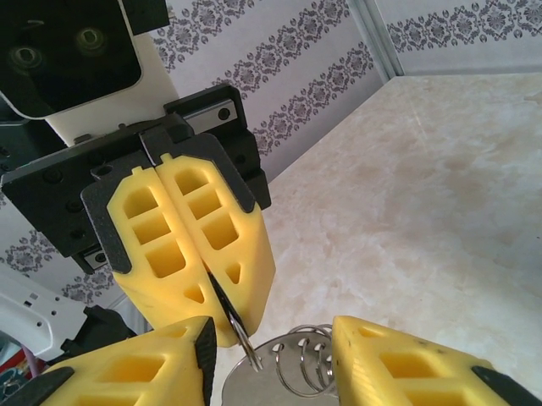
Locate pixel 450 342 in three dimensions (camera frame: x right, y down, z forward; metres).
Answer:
(0.163, 0.124, 0.300)

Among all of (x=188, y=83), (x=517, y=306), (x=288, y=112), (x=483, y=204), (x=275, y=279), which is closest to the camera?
(x=517, y=306)

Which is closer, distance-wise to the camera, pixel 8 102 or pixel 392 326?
pixel 8 102

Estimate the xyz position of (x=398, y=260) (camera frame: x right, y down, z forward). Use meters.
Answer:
(0.153, 0.065, 0.399)

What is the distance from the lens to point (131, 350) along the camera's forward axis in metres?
0.07

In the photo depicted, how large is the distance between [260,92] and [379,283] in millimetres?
508

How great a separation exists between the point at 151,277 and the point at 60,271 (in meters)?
0.74

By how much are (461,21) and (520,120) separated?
0.839 feet

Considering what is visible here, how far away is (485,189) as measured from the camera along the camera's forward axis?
400 millimetres

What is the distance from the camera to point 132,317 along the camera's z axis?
666mm

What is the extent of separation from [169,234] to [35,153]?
143 mm

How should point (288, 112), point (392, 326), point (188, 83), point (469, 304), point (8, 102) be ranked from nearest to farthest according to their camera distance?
point (8, 102)
point (469, 304)
point (392, 326)
point (188, 83)
point (288, 112)

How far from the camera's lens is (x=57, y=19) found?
0.303 feet

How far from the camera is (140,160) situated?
0.13 metres

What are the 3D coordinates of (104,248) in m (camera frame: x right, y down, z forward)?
(-0.053, 0.013, 0.105)

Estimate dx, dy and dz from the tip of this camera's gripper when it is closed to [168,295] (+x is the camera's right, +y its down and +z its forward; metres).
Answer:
(-0.031, -0.009, 0.005)

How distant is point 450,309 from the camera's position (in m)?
0.32

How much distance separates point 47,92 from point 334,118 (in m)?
0.77

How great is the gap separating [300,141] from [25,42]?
2.403ft

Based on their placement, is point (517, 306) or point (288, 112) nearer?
point (517, 306)

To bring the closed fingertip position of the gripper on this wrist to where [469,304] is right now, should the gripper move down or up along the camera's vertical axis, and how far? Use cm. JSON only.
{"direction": "down", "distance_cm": 5.9}

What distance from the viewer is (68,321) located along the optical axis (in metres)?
0.41

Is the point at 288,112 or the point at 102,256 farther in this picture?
the point at 288,112

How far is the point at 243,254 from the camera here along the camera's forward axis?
0.348 ft

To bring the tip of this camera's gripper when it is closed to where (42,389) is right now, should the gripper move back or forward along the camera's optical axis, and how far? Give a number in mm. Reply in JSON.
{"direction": "back", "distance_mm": 36}

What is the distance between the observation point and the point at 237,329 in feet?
0.32

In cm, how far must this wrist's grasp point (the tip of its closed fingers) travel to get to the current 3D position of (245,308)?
1.1
